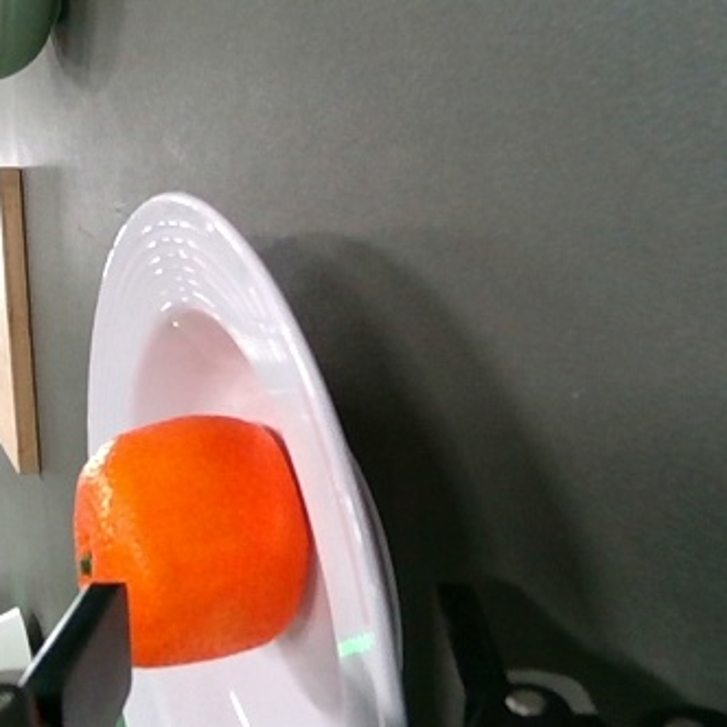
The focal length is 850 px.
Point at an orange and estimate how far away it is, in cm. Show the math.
Location: (189, 506)
Edge pixels: (162, 424), (220, 656)
Apparent size = sqrt((220 - 162)^2 + (656 - 424)^2) = 239 px
Real size ≈ 5.9 cm
Depth = focal length * real size / apparent size = 850 * 5.9 / 239 = 21.0 cm
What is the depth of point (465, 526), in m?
0.176
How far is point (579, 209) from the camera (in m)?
0.142
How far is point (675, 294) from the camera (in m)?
0.126
